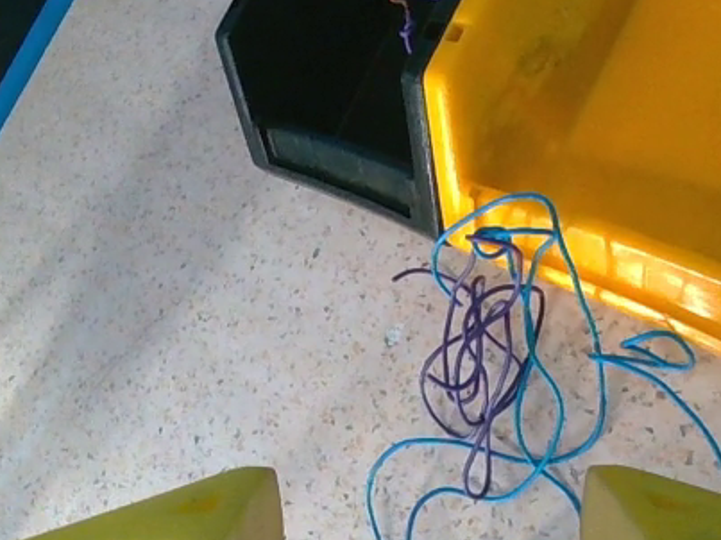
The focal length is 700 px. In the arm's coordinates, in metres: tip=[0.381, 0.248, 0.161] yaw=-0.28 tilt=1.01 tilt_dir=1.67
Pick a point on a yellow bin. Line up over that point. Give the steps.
Yellow bin: at (686, 40)
Going straight down, the gripper lands at: (683, 538)
Gap right in the picture ≈ 0.031 m
Gap up in the picture ≈ 0.168 m
Picture right, in the arm's axes = (cos(yaw), sin(yaw)) = (cos(-0.28), sin(-0.28)) = (0.961, -0.276)
Picture up, in the arm's axes = (-sin(yaw), cos(yaw)) = (0.276, 0.961)
Move = gap right × picture right + gap up × picture up = 0.031 × (0.961, -0.276) + 0.168 × (0.276, 0.961) = (0.076, 0.153) m
New position = tip + move = (0.381, 0.248) + (0.076, 0.153) = (0.457, 0.401) m
Length of the move = √(0.076² + 0.153²) = 0.171 m
Lined up before the move (within 0.02 m)? 0.171 ≥ 0.02, so no
